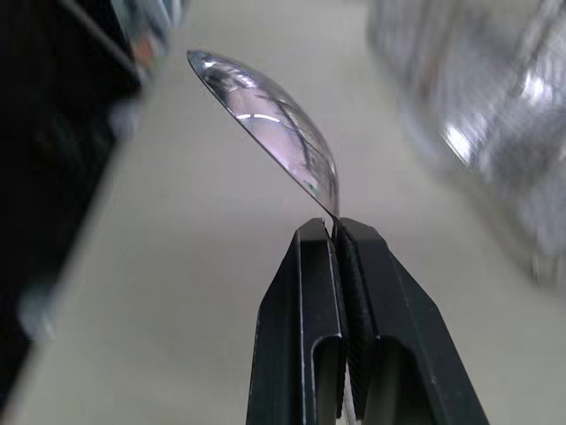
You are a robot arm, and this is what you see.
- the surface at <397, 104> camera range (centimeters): 25.3
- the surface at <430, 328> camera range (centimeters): 6.1
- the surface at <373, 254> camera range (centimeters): 7.2
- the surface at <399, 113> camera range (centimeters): 24.9
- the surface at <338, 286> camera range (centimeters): 6.7
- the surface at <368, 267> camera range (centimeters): 6.8
